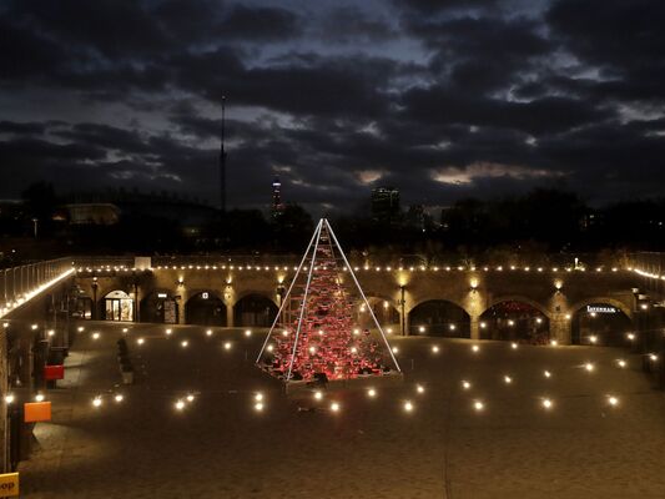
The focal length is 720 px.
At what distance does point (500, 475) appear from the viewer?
32.8 feet

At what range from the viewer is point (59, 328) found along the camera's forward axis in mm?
21714

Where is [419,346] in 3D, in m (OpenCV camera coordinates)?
(2.86, 3.16, 23.64)

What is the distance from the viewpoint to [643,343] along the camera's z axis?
20.2 meters

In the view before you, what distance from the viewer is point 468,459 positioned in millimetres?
10769

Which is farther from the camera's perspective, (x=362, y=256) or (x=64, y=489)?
(x=362, y=256)

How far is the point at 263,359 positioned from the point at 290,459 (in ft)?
30.4

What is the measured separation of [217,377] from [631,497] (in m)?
11.0

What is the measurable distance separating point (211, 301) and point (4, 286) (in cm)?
2179

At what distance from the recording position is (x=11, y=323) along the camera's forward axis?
1263 centimetres

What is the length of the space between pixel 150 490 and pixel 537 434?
20.7 feet

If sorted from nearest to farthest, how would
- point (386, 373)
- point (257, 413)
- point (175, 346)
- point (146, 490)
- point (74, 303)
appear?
point (146, 490), point (257, 413), point (386, 373), point (175, 346), point (74, 303)

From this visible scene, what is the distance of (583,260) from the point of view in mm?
25996

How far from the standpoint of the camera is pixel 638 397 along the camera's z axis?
1514cm

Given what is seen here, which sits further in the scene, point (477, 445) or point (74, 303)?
point (74, 303)

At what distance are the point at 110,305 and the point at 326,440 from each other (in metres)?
24.3

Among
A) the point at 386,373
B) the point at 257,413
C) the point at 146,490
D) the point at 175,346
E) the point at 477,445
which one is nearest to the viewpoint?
the point at 146,490

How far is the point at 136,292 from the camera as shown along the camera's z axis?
1298 inches

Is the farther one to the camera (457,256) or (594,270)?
(457,256)

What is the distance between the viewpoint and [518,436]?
1203 centimetres

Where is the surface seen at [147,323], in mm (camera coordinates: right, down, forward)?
(-7819, 3147, 30834)

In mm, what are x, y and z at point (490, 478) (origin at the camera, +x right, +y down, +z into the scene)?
(2178, 3146, 9915)

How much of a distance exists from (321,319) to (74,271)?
17.0 m
